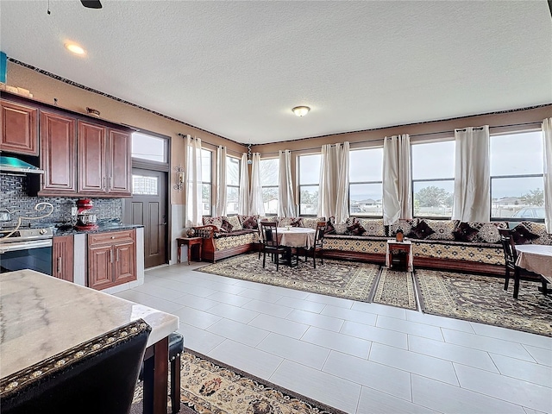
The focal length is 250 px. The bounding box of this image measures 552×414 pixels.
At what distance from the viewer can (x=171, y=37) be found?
2658 mm

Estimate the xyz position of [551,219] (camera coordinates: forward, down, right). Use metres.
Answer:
(4.39, 0.22, 4.82)

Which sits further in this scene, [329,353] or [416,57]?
[416,57]

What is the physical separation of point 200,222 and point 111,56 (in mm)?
3523

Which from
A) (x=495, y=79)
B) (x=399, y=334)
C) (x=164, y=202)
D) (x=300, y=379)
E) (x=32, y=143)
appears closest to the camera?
(x=300, y=379)

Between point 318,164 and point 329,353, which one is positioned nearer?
point 329,353

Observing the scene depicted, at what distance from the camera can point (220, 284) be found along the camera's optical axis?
3.98 metres

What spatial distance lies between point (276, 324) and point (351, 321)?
0.82m

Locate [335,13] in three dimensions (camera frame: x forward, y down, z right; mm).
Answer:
(2328, -1795, 548)

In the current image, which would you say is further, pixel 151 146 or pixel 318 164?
pixel 318 164

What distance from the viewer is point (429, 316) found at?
2.84m

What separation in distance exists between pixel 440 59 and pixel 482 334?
3070 mm

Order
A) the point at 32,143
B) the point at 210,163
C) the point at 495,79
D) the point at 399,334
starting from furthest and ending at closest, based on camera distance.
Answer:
the point at 210,163, the point at 495,79, the point at 32,143, the point at 399,334

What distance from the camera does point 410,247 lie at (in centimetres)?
473

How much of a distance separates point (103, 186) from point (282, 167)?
4.39 m

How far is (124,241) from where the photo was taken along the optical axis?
3758 mm

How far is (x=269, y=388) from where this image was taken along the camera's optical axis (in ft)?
5.73

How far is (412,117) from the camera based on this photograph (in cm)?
519

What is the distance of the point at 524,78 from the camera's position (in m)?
3.53

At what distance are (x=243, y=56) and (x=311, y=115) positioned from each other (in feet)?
7.58

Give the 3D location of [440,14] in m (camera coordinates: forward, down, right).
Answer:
(2.34, -1.80, 1.53)

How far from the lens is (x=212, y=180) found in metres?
6.41

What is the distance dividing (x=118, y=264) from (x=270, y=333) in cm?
257
